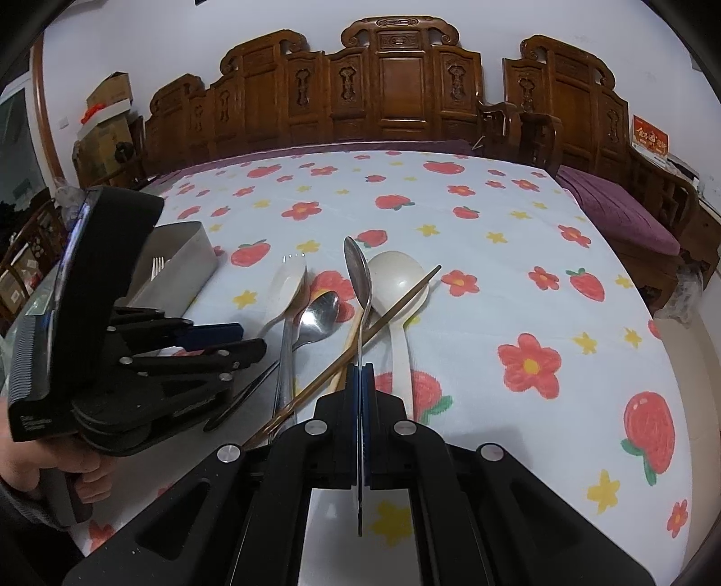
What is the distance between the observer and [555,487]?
4.27 inches

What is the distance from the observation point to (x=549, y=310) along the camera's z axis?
206 mm

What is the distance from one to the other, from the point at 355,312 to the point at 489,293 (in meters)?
0.119

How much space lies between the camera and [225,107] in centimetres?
111.3

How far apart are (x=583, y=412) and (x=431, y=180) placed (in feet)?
1.293

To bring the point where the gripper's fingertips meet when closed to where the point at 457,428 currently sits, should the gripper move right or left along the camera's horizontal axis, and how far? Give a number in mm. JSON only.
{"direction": "right", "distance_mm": 59}

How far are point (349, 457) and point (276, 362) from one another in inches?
5.46

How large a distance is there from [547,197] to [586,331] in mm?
303

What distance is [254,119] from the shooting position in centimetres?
112.9

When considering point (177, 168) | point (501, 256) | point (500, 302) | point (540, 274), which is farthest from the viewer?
point (177, 168)

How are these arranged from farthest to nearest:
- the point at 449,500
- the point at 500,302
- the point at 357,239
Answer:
the point at 357,239
the point at 500,302
the point at 449,500

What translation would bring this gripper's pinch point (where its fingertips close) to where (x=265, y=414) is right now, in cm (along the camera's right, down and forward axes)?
(-6.3, 3.7, 3.8)

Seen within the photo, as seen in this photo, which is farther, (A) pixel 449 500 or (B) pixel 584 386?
(B) pixel 584 386

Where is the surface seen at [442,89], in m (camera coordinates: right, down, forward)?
(0.356, -0.914, 0.882)

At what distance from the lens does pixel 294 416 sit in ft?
0.540

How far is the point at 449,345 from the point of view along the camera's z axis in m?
0.194

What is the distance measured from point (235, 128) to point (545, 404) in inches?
64.87

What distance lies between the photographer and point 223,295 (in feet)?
0.840

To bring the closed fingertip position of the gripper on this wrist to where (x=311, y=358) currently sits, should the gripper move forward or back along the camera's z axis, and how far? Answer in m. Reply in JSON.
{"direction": "forward", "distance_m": 0.069}

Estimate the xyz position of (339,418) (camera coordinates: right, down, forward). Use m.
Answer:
(-0.006, 0.037, 0.085)

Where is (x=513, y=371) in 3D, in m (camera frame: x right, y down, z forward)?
(0.111, 0.048, 0.172)

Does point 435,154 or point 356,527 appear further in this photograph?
point 435,154

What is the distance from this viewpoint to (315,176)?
1.525 ft

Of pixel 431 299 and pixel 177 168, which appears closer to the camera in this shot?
pixel 431 299

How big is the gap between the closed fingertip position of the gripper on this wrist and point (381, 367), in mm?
60

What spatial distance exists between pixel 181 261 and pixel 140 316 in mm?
99

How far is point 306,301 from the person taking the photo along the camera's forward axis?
0.768ft
